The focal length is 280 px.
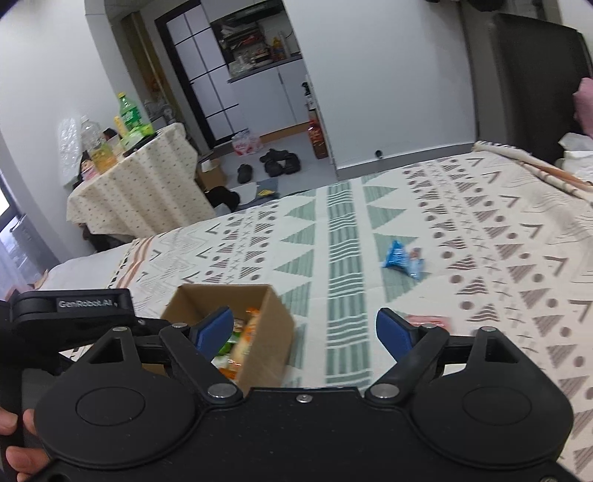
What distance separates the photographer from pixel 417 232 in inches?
17.11

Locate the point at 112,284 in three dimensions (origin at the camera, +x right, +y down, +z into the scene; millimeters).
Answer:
(-539, 116, 639)

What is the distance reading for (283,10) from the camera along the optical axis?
2.084m

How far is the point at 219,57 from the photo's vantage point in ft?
8.229

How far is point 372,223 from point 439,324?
24.6 cm

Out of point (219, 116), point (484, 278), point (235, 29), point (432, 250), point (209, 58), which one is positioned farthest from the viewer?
point (219, 116)

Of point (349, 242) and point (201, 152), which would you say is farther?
point (201, 152)

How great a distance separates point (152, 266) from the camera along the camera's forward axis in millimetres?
648

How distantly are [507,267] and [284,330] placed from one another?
32.1cm

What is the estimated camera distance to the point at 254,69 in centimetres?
224.8

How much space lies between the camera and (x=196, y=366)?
0.065m

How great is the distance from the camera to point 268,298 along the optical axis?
0.300 meters

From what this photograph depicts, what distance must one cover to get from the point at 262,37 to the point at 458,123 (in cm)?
224.8

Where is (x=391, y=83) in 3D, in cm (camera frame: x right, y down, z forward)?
(47.0, -85.4, 124.7)

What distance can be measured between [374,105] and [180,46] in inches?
103.27

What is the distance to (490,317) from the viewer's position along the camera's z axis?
277 mm

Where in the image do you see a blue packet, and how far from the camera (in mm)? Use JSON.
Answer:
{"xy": [398, 257], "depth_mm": 381}

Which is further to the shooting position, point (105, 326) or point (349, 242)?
point (349, 242)

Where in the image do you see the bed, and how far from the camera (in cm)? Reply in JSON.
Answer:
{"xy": [481, 230], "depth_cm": 38.3}
